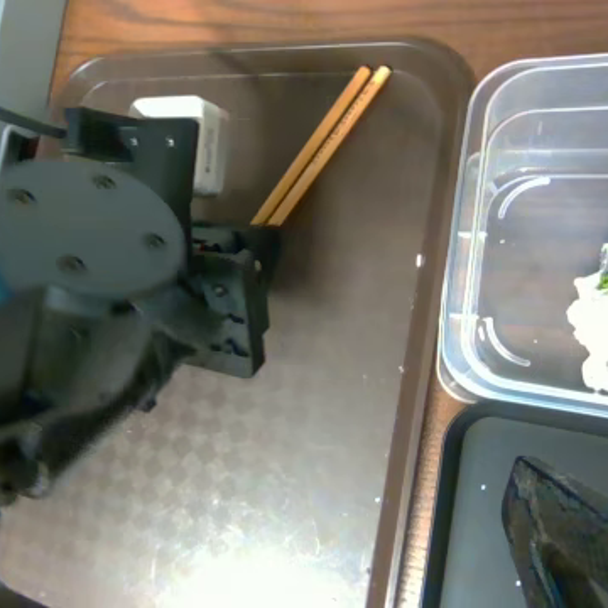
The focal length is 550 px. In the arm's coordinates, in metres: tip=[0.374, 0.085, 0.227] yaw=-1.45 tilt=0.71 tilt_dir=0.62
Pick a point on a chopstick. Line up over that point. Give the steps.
Chopstick: at (369, 93)
Spot straight below the gripper: (385, 433)
Gap right in the picture: about 0.000 m
Gap up in the picture: about 0.201 m
Picture right, in the arm's axes = (cos(yaw), sin(yaw)) = (cos(-1.45), sin(-1.45)) = (0.121, -0.993)
Picture up, in the arm's axes = (-sin(yaw), cos(yaw)) = (0.993, 0.121)
Move = gap right * picture right + gap up * picture up = 0.000 * (0.121, -0.993) + 0.201 * (0.993, 0.121) = (0.200, 0.024) m
Goal = tip + move = (0.374, 0.085) + (0.200, 0.024) = (0.574, 0.109) m
Distance to move = sqrt(0.200^2 + 0.024^2) = 0.201 m
Lined up before moving (within 0.02 m)? 0.201 >= 0.02, so no
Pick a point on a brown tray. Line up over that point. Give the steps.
Brown tray: at (233, 504)
Spot straight below the gripper: (385, 433)
Gap right in the picture: about -0.090 m
Gap up in the picture: about -0.043 m
Picture right, in the arm's axes = (cos(yaw), sin(yaw)) = (cos(-1.45), sin(-1.45)) = (0.121, -0.993)
Picture up, in the arm's axes = (-sin(yaw), cos(yaw)) = (0.993, 0.121)
Move = gap right * picture right + gap up * picture up = -0.090 * (0.121, -0.993) + (-0.043) * (0.993, 0.121) = (-0.054, 0.084) m
Goal = tip + move = (0.374, 0.085) + (-0.054, 0.084) = (0.320, 0.169) m
Distance to move = sqrt((-0.054)^2 + 0.084^2) = 0.100 m
Lined up before moving (within 0.02 m)? 0.100 >= 0.02, so no
